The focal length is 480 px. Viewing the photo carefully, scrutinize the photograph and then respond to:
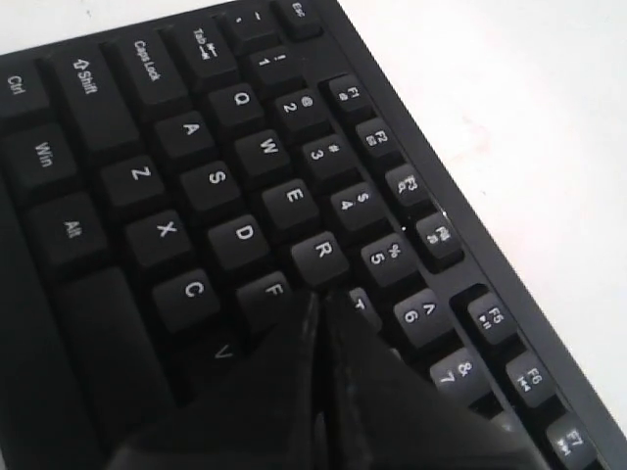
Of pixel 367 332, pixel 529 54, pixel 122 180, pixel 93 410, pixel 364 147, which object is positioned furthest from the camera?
pixel 529 54

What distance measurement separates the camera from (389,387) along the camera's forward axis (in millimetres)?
73

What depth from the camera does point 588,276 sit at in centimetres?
19.0

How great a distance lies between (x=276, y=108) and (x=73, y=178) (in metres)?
0.064

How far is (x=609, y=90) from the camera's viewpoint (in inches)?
9.28

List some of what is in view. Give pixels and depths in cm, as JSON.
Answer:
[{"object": "keyboard", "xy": [185, 185], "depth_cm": 14.1}]

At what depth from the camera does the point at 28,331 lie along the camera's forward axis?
0.400ft

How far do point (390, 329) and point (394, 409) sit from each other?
75 mm

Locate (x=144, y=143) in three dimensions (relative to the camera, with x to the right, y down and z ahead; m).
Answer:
(-0.050, -0.021, 0.145)

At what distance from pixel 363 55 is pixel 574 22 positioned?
0.142 meters

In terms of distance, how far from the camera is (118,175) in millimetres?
138

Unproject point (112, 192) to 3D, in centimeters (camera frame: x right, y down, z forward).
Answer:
(-5.6, -0.6, 13.6)

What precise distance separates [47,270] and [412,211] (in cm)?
10.6

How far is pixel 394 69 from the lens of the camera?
0.209 m

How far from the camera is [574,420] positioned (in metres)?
0.137

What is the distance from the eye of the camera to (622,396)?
0.173 metres

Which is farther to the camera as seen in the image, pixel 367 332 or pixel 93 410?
pixel 93 410

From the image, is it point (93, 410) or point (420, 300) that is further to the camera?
point (420, 300)
